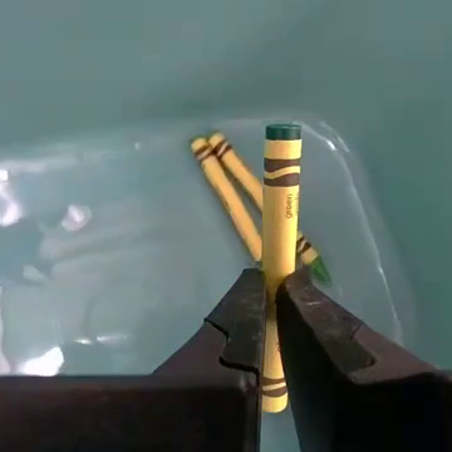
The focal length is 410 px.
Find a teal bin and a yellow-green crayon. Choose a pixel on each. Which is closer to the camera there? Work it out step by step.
Teal bin: pixel (39, 239), depth ≈ 18.0 cm
Yellow-green crayon: pixel (283, 133), depth ≈ 9.3 cm
Depths: 9.3 < 18.0
Closer to the camera: yellow-green crayon
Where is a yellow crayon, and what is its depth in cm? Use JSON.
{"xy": [221, 146], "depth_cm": 20.1}
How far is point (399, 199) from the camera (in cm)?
18.1
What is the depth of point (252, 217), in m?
0.20
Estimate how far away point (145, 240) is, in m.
0.19
